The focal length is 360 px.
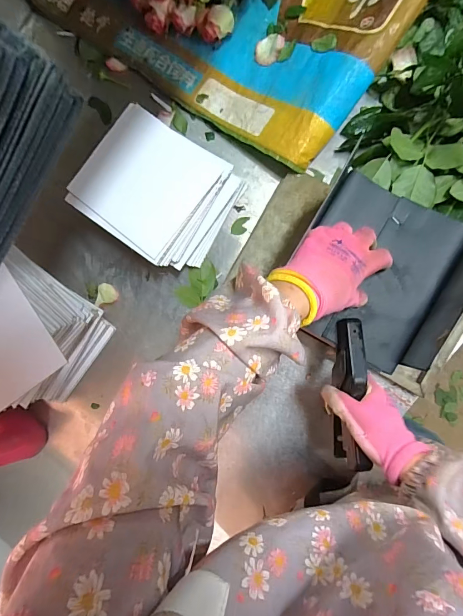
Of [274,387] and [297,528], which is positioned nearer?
[297,528]

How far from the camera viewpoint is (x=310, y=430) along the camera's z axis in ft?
1.809

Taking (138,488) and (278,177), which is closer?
(138,488)

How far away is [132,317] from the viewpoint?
597 millimetres

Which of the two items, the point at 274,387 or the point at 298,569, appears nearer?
the point at 298,569

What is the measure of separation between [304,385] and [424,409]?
0.896 meters

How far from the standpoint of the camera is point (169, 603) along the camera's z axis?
191mm

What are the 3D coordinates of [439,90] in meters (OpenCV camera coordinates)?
(0.288, -0.301, 0.509)

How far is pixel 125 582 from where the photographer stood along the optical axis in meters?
0.182

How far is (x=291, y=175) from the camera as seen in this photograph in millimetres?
554

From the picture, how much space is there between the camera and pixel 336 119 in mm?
529

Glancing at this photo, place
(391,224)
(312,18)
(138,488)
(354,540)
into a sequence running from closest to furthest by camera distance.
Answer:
1. (138,488)
2. (354,540)
3. (391,224)
4. (312,18)

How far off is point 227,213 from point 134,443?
1.407ft

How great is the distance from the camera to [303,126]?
0.526 metres

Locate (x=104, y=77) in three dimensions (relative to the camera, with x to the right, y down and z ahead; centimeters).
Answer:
(-21.3, -38.6, 61.5)

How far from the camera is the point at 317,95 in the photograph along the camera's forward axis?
1.723ft

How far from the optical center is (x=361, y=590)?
8.14 inches

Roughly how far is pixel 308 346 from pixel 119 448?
38.5 centimetres

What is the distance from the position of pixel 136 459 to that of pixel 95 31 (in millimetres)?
704

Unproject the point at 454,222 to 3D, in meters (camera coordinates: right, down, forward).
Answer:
(0.275, -0.105, 0.447)

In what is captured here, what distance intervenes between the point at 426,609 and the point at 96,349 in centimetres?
52.6

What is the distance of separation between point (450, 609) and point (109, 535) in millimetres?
173

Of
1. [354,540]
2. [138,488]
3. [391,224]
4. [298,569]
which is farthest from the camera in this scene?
[391,224]
